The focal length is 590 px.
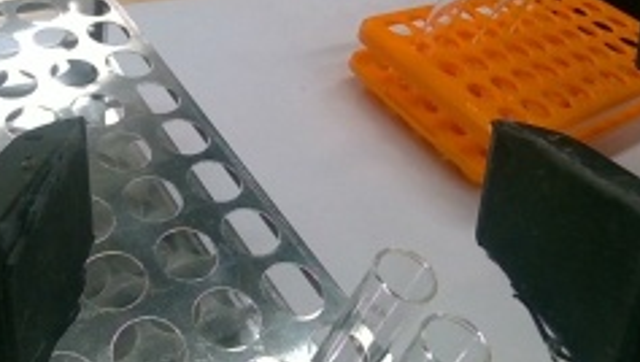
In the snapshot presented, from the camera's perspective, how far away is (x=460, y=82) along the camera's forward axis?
34.4 cm

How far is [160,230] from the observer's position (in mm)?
174

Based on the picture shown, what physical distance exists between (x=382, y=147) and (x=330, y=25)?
0.454 ft

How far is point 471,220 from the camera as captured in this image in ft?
1.111

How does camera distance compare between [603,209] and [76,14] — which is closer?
[603,209]

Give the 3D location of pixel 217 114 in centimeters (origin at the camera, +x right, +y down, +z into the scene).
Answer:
(-6.0, -3.9, 33.8)

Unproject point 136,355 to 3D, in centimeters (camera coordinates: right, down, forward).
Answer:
(-4.6, 4.4, 14.5)

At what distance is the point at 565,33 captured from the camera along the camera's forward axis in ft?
1.435

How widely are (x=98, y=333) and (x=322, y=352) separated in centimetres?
6.0

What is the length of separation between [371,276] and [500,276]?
197 mm

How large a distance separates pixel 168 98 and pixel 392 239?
0.143 metres

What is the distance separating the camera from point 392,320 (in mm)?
138

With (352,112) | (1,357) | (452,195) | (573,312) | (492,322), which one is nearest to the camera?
(1,357)

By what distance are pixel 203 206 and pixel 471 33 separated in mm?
270

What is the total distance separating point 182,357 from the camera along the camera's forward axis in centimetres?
14.9

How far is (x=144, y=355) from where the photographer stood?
14.6 centimetres

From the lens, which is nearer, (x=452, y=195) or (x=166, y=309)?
(x=166, y=309)

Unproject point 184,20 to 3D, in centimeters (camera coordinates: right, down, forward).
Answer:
(-9.5, -11.3, 40.0)

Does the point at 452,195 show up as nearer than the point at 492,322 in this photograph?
No

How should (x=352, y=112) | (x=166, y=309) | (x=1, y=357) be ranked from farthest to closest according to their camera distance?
(x=352, y=112)
(x=166, y=309)
(x=1, y=357)

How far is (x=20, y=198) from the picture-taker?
0.068 metres

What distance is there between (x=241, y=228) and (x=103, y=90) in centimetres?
7.6

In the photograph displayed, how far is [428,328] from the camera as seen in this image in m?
0.133
